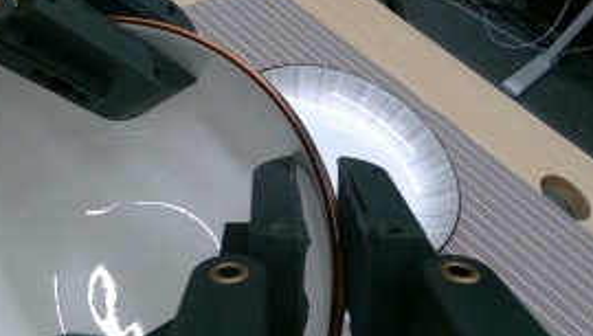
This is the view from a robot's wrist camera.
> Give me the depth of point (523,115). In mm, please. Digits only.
502
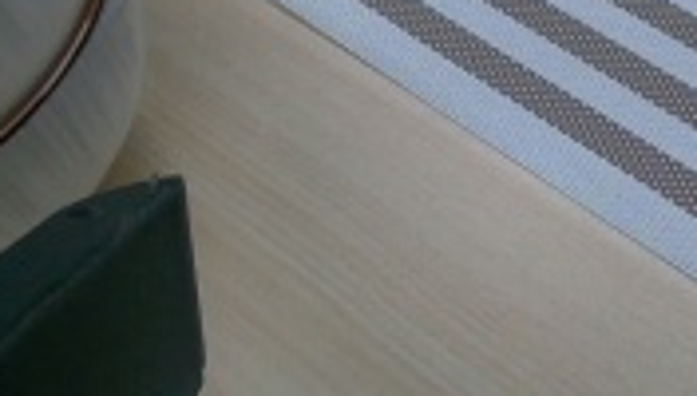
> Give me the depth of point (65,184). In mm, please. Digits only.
183
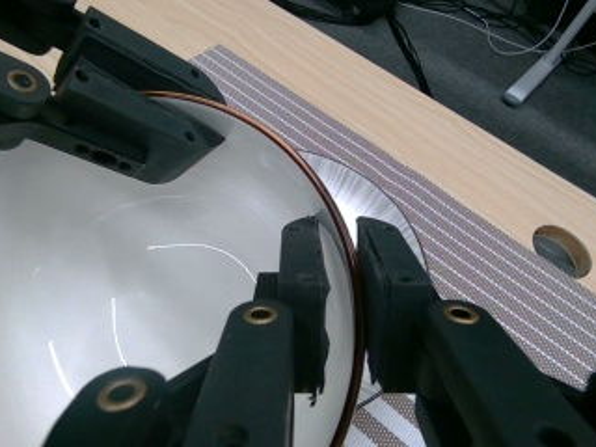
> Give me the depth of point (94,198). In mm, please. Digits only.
129
